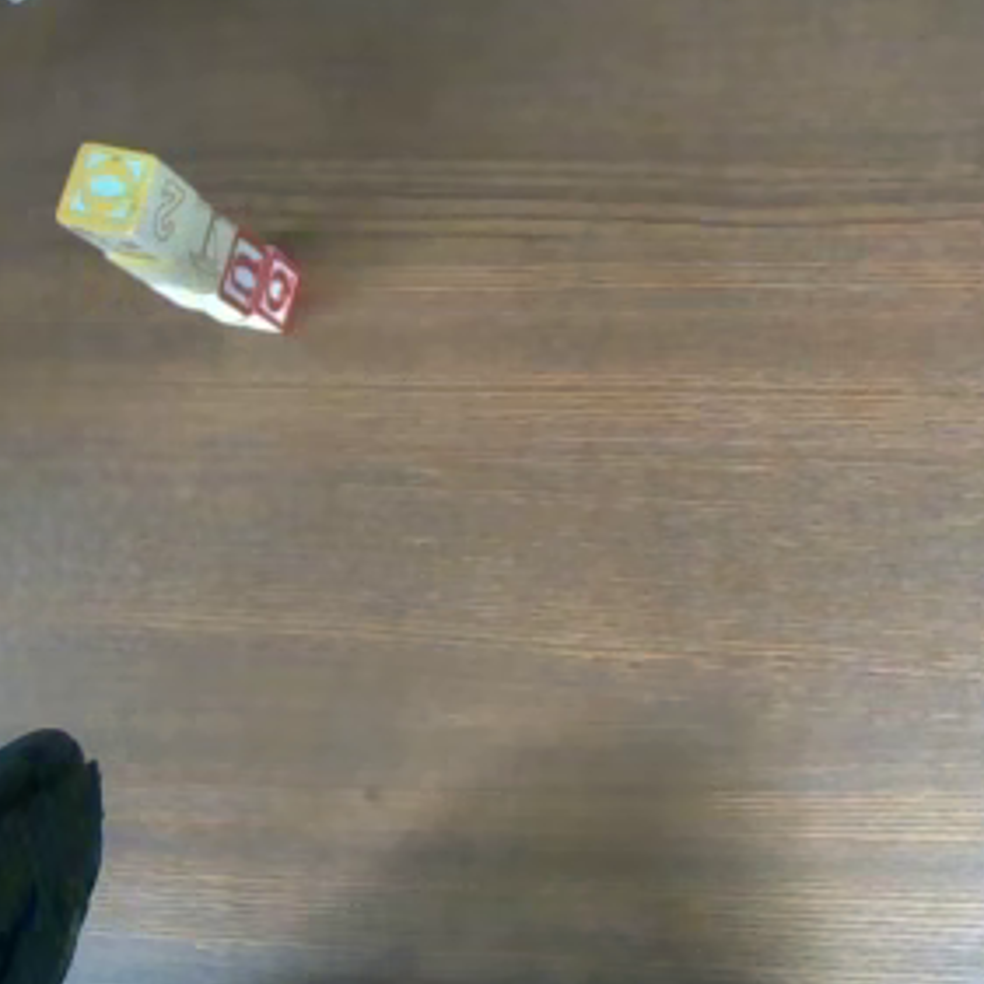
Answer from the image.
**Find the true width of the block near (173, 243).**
~3.9 cm

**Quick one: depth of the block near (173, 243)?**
~41.3 cm

